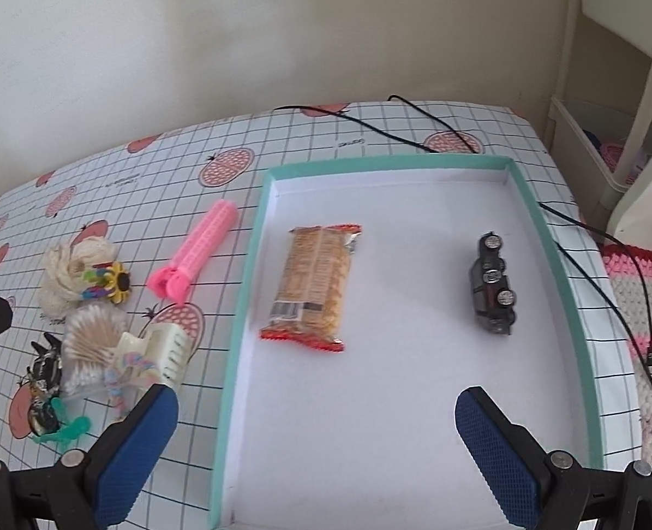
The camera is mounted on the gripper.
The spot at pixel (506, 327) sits 19.1 cm from the camera.
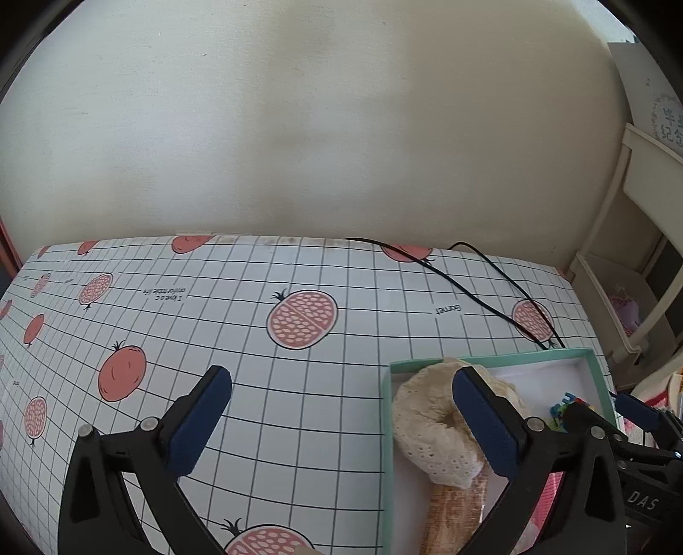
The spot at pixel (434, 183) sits 32.5 cm from the camera.
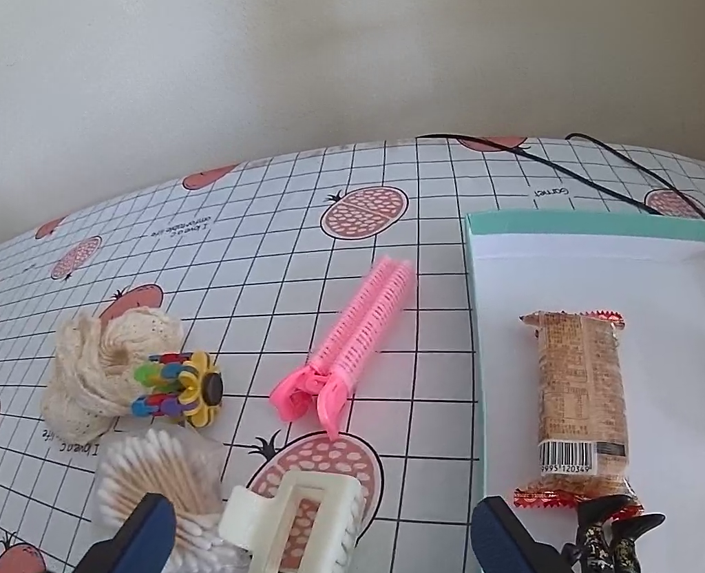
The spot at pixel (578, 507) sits 12.3 cm from the camera.
